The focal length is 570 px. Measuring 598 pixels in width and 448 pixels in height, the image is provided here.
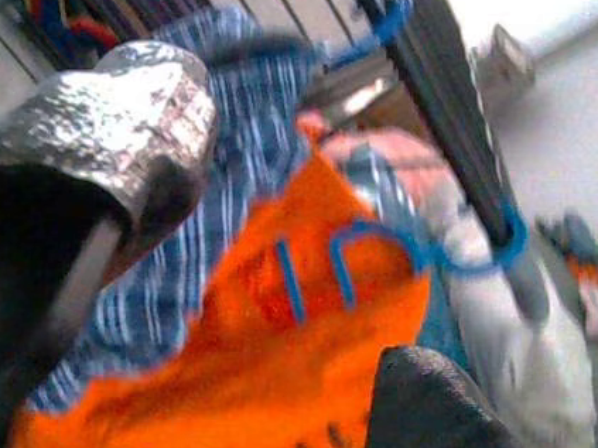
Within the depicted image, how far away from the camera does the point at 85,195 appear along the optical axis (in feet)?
0.20

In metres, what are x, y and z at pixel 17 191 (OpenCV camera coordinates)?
(-0.030, -0.003, 0.057)

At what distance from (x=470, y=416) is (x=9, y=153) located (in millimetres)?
80

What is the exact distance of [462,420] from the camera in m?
0.10

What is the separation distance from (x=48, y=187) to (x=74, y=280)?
0.01 metres

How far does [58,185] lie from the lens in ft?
0.20

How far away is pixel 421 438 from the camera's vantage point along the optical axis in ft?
0.33

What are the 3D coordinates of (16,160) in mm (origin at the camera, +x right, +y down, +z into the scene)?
(-30, -7, 58)

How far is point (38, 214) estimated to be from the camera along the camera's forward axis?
0.191 feet

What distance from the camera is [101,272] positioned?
61 mm

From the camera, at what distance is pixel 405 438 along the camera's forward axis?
10.3 centimetres

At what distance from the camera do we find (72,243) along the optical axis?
0.06 metres

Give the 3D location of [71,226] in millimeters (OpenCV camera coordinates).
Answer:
(-25, 0, 60)

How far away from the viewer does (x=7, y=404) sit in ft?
0.15
